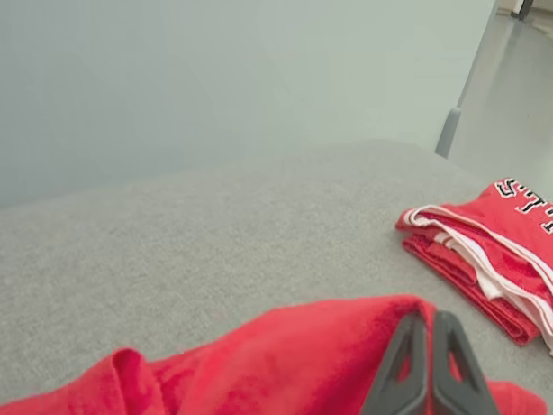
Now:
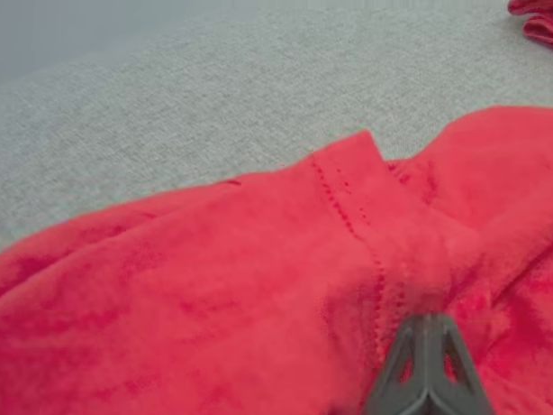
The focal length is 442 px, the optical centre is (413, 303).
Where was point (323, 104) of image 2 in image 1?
[256, 286]
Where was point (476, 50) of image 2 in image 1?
[368, 254]
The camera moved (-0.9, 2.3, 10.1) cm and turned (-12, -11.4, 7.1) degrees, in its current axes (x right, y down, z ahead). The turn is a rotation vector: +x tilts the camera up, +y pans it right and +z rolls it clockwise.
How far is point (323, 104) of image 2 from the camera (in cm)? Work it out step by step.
Same point in image 1: (256, 286)
Lens distortion: small
With the camera's turn undone = (256, 286) rotated by (12, 11.4, -7.1) degrees = (340, 208)
Disparity in y = 208 - 104 = 104 px
Pixels from centre = 208 - 303 = -95 px
Depth = (focal length * move down - pixels from centre * move ahead) / disparity = (442 * 2.3 - (-95) * 10.1) / 104 = (1016.6 - (-959.5)) / 104 = 1976.1 / 104 = 19.0 cm
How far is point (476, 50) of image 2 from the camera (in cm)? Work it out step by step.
Same point in image 1: (368, 254)
Lens distortion: small
With the camera's turn undone = (368, 254) rotated by (12, 11.4, -7.1) degrees = (444, 157)
Disparity in y = 157 - 50 = 107 px
Pixels from centre = 157 - 303 = -146 px
Depth = (focal length * move down - pixels from centre * move ahead) / disparity = (442 * 2.3 - (-146) * 10.1) / 107 = (1016.6 - (-1474.6)) / 107 = 2491.2 / 107 = 23.3 cm
